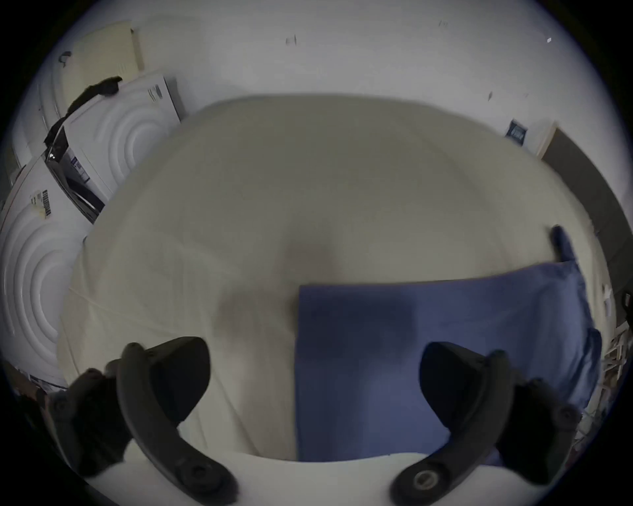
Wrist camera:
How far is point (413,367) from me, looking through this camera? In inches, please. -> 4.4 inches.
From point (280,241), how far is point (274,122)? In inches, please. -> 13.5 inches.
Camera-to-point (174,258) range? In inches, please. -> 6.9 inches.
